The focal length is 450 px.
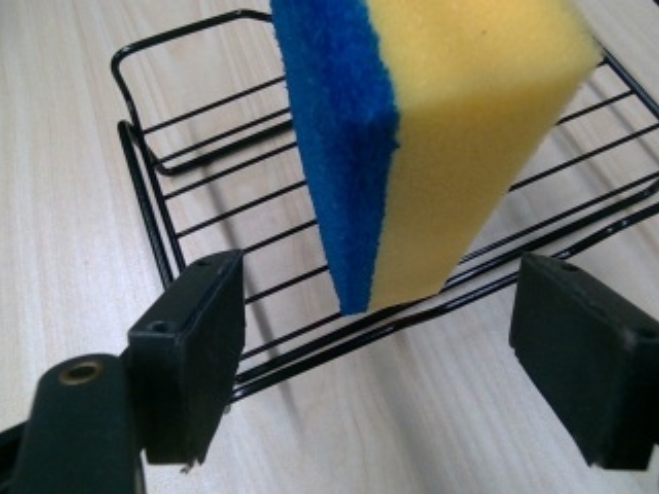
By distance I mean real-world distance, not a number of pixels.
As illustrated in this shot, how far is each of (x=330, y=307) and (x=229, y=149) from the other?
96 mm

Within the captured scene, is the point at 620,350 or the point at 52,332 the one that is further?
the point at 52,332

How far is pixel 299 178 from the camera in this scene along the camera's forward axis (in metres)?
0.21

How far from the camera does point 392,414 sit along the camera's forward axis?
0.17 meters

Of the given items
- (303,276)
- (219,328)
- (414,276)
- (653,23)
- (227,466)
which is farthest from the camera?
(653,23)

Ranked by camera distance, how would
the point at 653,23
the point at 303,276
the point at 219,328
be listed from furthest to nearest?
1. the point at 653,23
2. the point at 303,276
3. the point at 219,328

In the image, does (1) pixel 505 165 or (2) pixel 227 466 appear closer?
(1) pixel 505 165

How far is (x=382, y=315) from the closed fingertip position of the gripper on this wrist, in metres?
0.08

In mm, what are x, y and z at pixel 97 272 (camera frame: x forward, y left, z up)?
(207, 106, -12)

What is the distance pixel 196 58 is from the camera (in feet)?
0.83

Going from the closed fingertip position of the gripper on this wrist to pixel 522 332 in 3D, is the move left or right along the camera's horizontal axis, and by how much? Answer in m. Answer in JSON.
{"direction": "right", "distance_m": 0.032}

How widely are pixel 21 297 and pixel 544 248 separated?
23.7 centimetres

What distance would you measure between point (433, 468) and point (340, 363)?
0.05 m

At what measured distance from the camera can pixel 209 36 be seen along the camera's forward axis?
25.8 cm

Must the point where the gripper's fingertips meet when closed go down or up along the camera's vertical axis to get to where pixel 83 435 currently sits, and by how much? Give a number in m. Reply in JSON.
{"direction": "down", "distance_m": 0.016}

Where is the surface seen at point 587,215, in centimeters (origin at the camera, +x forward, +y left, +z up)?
(19.8, -11.6, 1.4)

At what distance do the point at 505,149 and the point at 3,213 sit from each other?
244mm

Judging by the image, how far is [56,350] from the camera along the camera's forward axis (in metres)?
0.19

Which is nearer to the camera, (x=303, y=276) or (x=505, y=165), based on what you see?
(x=505, y=165)

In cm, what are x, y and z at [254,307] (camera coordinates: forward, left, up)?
(19.3, 3.2, -2.6)

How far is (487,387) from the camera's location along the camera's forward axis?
0.573 feet

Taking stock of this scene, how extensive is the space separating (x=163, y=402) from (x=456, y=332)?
0.14 meters

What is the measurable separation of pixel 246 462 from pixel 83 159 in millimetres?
171

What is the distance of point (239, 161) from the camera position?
0.22 m

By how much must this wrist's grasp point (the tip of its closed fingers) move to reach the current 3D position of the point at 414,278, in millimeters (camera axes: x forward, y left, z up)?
(13, -14, -3)

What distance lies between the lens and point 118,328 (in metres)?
0.20

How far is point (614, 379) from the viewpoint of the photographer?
0.222ft
